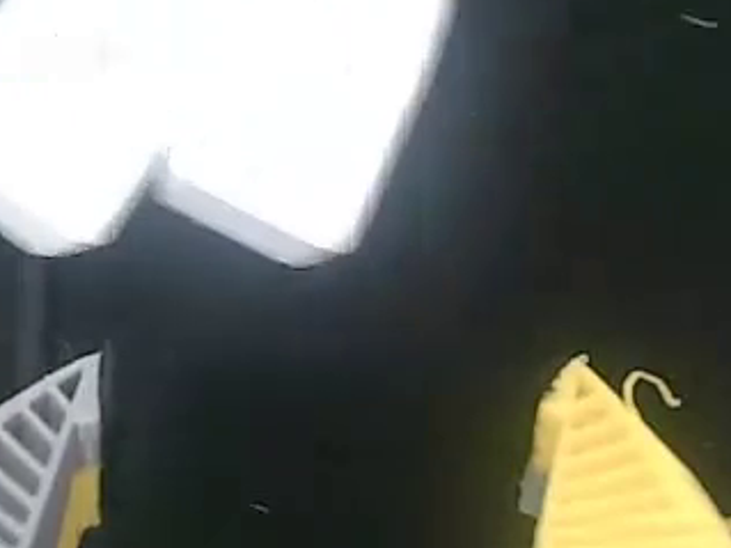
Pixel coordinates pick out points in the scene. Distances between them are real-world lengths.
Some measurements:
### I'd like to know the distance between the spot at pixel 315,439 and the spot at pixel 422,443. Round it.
2 cm

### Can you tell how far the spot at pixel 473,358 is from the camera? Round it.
19 cm

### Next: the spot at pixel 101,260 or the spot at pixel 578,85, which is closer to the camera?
the spot at pixel 101,260

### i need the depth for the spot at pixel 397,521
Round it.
18 cm

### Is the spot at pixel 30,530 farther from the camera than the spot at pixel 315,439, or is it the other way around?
the spot at pixel 315,439

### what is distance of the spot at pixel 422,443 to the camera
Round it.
18 cm

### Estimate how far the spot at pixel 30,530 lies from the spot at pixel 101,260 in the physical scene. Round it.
7 cm

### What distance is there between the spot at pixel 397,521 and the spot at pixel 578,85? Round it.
8 cm

